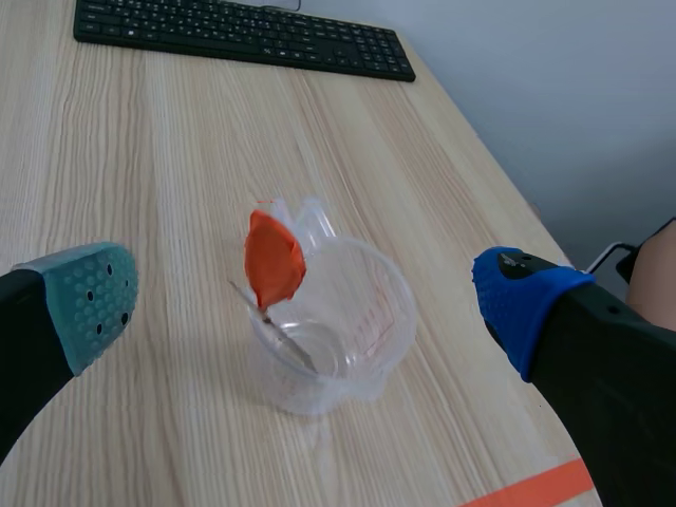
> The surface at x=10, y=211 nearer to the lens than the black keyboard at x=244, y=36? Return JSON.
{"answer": true}
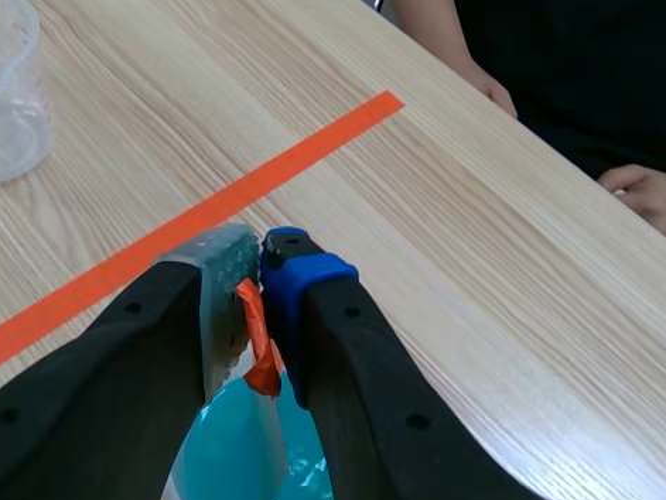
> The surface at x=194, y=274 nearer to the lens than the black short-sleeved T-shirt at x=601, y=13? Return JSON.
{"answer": true}
